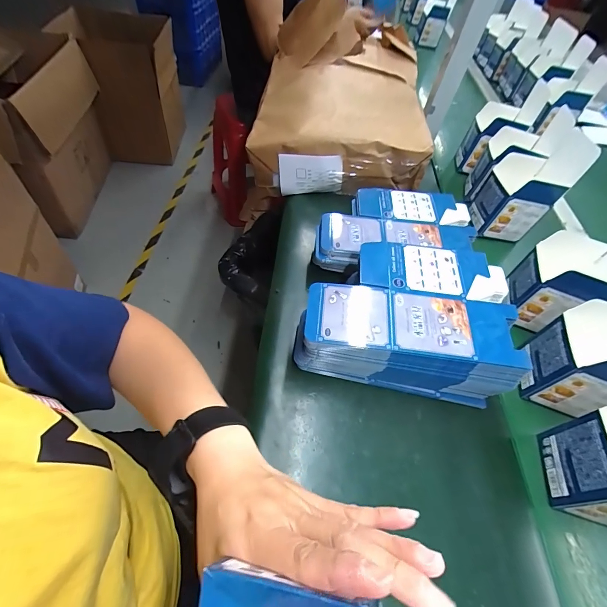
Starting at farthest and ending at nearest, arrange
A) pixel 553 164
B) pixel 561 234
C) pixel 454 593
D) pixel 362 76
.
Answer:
pixel 362 76
pixel 553 164
pixel 561 234
pixel 454 593

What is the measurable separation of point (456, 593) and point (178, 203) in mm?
1681

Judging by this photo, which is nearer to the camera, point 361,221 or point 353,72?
point 361,221

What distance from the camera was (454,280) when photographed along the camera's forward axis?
0.41 m

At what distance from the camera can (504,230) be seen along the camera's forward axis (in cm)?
60.2

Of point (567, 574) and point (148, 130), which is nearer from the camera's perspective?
point (567, 574)

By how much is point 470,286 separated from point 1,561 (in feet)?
1.50

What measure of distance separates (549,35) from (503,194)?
29.35 inches

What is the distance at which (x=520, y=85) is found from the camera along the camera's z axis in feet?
3.10

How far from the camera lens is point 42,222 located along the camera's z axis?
1.01 m

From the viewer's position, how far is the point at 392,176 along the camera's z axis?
0.59m

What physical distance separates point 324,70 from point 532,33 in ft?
2.35

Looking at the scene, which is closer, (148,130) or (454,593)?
(454,593)

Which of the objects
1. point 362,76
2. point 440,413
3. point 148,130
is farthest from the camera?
point 148,130

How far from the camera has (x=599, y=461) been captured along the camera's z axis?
0.34m

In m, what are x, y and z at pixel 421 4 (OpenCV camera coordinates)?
(0.433, -1.105, 1.226)

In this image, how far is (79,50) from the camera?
4.500ft

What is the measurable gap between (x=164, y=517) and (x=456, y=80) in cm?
88.0

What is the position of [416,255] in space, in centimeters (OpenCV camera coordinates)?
(14.4, -6.1, 42.9)

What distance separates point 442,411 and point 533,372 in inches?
5.19

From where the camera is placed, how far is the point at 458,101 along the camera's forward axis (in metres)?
1.10

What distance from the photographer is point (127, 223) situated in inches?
57.30

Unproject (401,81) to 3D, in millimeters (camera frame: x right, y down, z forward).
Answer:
(207, -472, 706)
